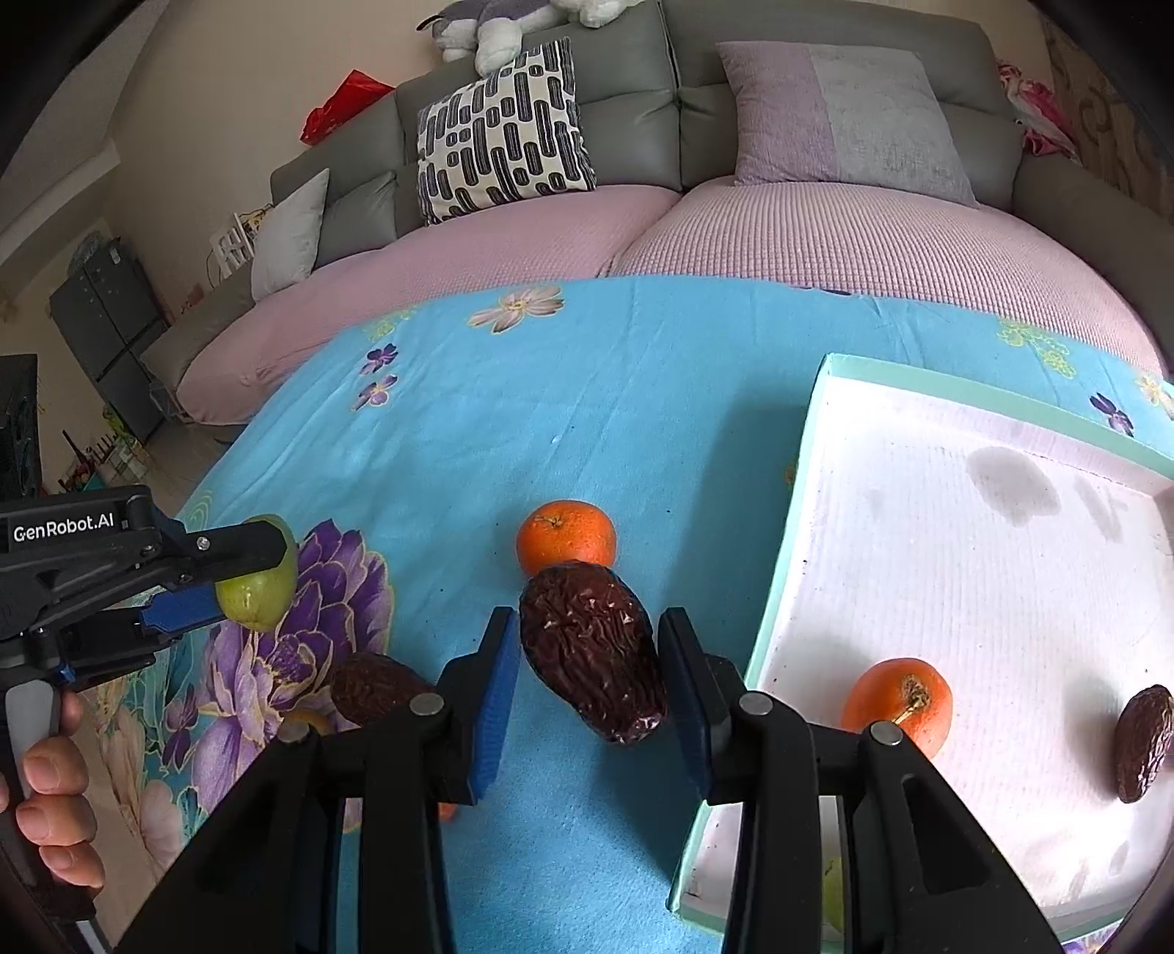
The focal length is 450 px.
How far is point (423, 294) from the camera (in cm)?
52.0
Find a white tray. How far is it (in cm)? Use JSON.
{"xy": [955, 508], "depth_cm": 14.8}
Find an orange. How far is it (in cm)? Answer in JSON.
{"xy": [560, 531], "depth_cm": 16.7}
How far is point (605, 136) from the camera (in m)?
0.68
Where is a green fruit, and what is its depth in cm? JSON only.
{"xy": [254, 601], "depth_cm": 13.3}
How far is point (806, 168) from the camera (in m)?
0.47
